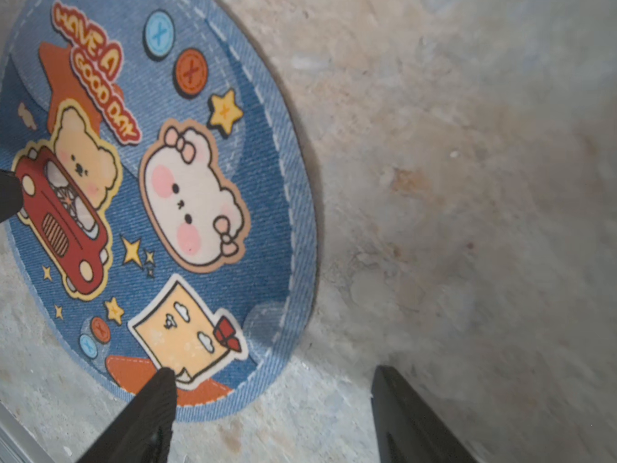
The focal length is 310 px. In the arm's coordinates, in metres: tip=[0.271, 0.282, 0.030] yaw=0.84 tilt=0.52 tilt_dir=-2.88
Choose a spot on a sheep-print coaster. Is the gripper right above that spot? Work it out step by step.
Sheep-print coaster: at (163, 239)
Where the gripper would land: (297, 345)
Gap right in the picture ≈ -0.057 m
Gap up in the picture ≈ 0.029 m
Picture right, in the arm's axes = (cos(yaw), sin(yaw)) = (cos(0.84), sin(0.84)) = (0.667, 0.745)
Picture up, in the arm's axes = (-sin(yaw), cos(yaw)) = (-0.745, 0.667)
Move = gap right × picture right + gap up × picture up = -0.057 × (0.667, 0.745) + 0.029 × (-0.745, 0.667) = (-0.060, -0.023) m
Target = tip + move = (0.271, 0.282) + (-0.060, -0.023) = (0.211, 0.259) m
Length of the move = √((-0.060)² + (-0.023)²) = 0.064 m
Lined up (within 0.02 m)? 0.064 ≥ 0.02, so no
